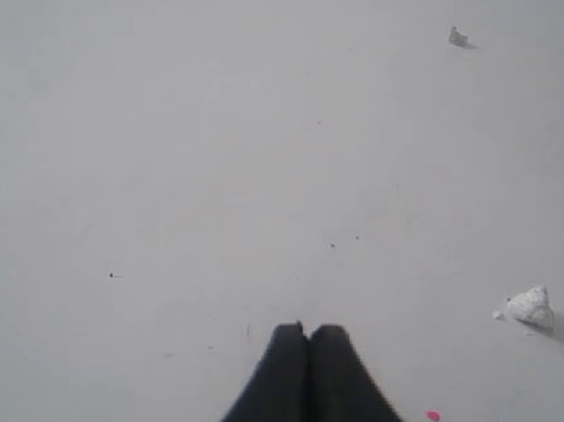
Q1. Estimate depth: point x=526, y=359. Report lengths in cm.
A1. Estimated at 29.9 cm.

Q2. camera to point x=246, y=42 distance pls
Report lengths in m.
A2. I'd say 0.449 m.

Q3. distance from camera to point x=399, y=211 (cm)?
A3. Roughly 35.4 cm.

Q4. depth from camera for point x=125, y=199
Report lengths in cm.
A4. Close to 32.4 cm.

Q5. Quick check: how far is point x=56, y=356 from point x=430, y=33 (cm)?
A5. About 37.9 cm, straight-line.

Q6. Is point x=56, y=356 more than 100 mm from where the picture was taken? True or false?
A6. true

